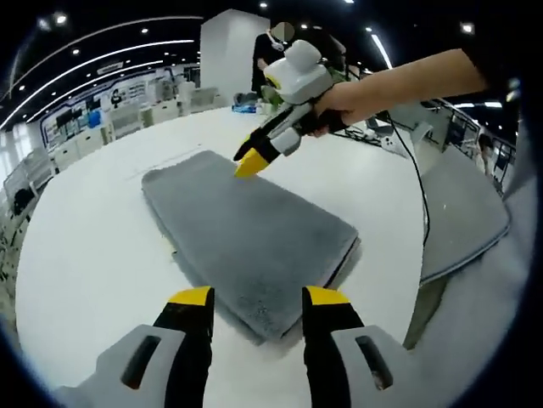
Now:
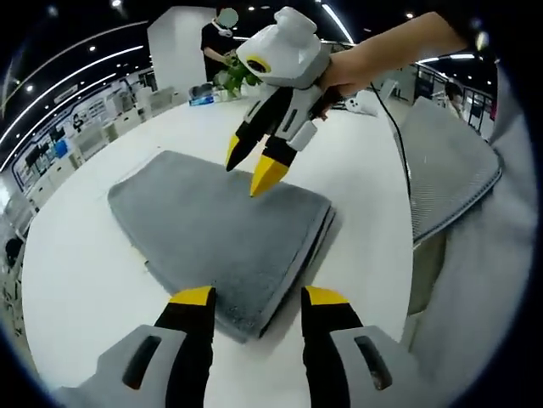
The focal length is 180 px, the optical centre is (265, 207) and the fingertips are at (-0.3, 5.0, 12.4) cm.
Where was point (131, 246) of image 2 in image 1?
[162, 233]
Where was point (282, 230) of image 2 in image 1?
[311, 249]
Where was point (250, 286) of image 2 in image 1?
[275, 293]
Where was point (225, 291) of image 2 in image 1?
[250, 294]
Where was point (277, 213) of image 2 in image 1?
[306, 232]
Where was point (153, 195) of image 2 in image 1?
[191, 190]
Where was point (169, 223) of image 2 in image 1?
[206, 221]
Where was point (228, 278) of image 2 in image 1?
[254, 282]
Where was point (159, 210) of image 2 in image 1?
[196, 206]
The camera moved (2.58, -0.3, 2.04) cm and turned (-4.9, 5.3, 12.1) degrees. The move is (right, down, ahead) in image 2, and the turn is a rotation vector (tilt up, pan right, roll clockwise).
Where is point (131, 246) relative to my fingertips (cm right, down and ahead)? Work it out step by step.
Same point in image 1: (162, 233)
Lens distortion: too large to triangulate
Depth ~ 19.4 cm
Right of the camera ~ -18.4 cm
Down from the camera ~ 5.4 cm
Offset = (right, down, depth) - fingertips = (-18.4, 5.4, 19.4) - (-0.3, 5.0, 12.4) = (-18.1, 0.4, 7.0) cm
Would closing now pinch that exact spot? no
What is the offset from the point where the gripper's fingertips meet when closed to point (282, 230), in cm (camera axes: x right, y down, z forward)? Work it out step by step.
Same point in image 1: (311, 249)
Lens distortion: too large to triangulate
Depth ~ 18.7 cm
Right of the camera = (x - centre x) * depth / focal length = (282 - 265) * 18.7 / 180 = 1.8 cm
Down from the camera = (y - centre y) * depth / focal length = (230 - 207) * 18.7 / 180 = 2.4 cm
Offset = (right, down, depth) - fingertips = (1.8, 2.4, 18.7) - (-0.3, 5.0, 12.4) = (2.1, -2.6, 6.3) cm
Would closing now pinch that exact spot? no
